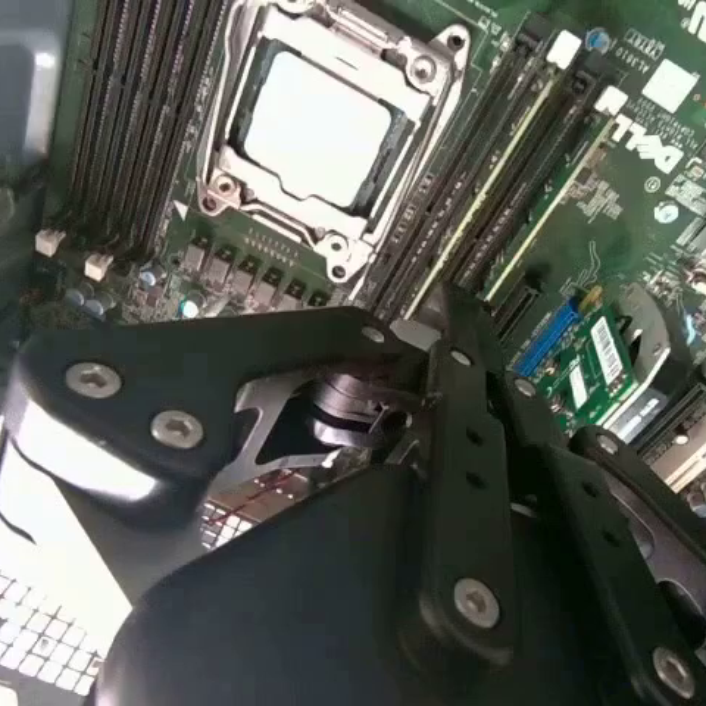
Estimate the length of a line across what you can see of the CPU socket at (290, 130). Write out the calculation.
Physical span ≈ 7.8 cm
Edge pixels: (211, 114), (427, 160)
Apparent span = √((427 − 211)² + (160 − 114)²) = 221 px
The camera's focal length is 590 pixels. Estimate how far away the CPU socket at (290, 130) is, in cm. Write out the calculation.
Distance = focal length × physical span / apparent span = 590 × 7.8 / 221 = 20.8 cm
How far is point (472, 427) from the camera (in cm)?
10.0
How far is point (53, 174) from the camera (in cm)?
22.7
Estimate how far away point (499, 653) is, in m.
0.061
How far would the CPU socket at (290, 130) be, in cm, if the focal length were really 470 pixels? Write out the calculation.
Distance = focal length × physical span / apparent span = 470 × 7.8 / 221 = 16.6 cm
